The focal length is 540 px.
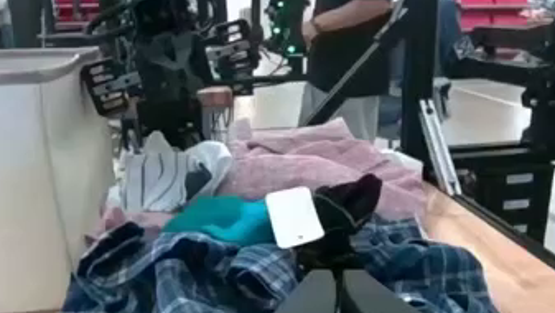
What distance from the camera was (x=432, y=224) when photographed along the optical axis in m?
0.618

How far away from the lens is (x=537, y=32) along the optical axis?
846mm

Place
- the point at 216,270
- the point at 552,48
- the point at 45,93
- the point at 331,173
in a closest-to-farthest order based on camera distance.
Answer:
the point at 216,270 → the point at 45,93 → the point at 331,173 → the point at 552,48

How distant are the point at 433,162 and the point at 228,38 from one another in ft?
1.122

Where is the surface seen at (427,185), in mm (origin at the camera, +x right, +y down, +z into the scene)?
(214, 42, 755)

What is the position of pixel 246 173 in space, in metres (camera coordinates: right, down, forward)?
(-0.032, 0.019, 0.554)

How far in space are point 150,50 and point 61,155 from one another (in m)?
0.157

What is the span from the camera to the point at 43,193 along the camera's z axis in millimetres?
427

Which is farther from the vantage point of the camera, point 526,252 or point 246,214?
point 526,252

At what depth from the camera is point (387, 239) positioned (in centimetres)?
48.3

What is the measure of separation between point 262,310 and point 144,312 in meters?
0.086

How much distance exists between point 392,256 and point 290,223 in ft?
0.331

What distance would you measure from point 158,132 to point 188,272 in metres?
0.279

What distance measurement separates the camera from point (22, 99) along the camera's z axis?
0.407 meters

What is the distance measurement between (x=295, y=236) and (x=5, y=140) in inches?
9.11

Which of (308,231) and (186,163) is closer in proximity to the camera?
(308,231)

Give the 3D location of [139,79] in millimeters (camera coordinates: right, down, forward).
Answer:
(-145, -79, 575)

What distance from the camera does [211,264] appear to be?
359 mm

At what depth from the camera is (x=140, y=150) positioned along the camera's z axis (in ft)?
2.033

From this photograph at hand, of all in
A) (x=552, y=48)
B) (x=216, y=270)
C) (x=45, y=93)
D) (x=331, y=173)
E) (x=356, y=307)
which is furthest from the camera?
(x=552, y=48)

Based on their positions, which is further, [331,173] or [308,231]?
[331,173]

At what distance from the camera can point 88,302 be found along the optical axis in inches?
15.22

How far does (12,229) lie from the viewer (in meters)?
0.430
